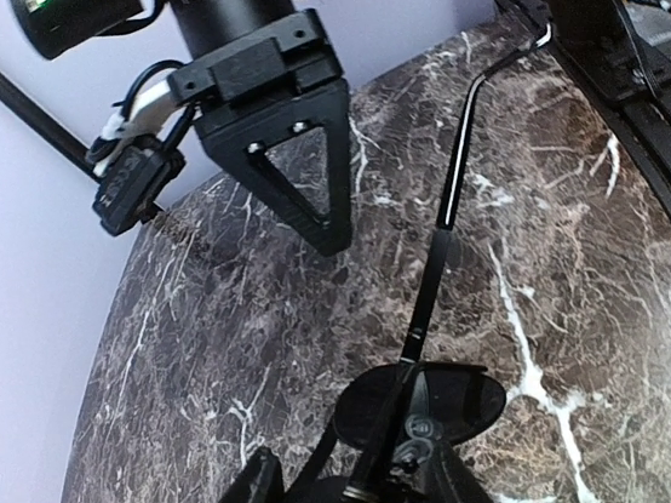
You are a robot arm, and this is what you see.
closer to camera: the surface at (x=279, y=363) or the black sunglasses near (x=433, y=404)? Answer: black sunglasses near (x=433, y=404)
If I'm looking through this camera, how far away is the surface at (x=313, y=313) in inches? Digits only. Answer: 13.2
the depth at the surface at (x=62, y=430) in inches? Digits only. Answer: 19.3
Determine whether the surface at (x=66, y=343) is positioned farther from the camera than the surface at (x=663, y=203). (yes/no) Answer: Yes
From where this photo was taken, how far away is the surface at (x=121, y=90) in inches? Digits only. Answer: 23.5
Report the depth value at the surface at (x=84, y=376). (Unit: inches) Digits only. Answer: 22.0
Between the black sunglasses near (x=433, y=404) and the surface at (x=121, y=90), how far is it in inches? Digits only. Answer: 27.3
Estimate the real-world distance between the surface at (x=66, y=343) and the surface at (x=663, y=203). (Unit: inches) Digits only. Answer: 29.3
